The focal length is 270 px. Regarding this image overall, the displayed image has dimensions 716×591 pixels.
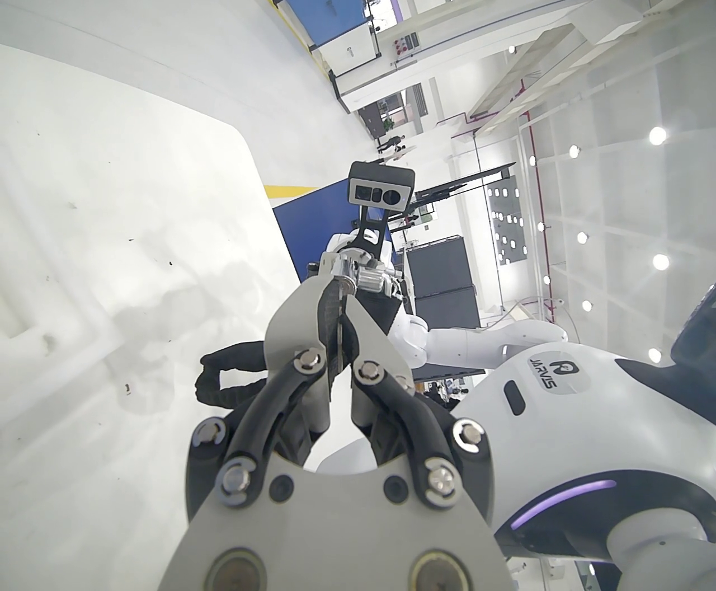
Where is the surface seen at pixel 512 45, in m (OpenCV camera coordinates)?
(2.862, -4.268, 4.104)

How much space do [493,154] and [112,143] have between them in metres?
8.268

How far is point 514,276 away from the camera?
6.355 m

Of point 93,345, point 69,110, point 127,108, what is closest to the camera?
point 93,345

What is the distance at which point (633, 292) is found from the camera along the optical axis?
400.7cm

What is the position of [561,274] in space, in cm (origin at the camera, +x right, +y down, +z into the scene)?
(486.2, -55.0, 573.5)

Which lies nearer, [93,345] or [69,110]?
[93,345]

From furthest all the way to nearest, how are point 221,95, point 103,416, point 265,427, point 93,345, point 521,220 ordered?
point 521,220 > point 221,95 > point 103,416 > point 93,345 > point 265,427

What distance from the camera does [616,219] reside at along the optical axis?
4.035m

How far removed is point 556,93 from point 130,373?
728.4 centimetres

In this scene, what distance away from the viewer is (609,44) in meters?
3.236

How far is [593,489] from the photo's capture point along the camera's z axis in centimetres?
25.8

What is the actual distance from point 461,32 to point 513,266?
15.550 feet

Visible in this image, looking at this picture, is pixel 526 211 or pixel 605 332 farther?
pixel 526 211

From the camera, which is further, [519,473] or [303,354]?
[519,473]

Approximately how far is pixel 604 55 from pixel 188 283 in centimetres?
634.0

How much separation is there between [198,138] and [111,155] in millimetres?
210

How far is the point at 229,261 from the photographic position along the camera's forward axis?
0.501 m

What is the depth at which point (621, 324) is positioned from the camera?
4.371m

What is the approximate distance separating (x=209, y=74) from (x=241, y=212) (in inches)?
65.58

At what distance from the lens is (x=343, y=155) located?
454.9 cm

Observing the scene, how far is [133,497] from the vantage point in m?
0.259

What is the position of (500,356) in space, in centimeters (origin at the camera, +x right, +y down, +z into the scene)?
(33.3, 12.0, 55.2)
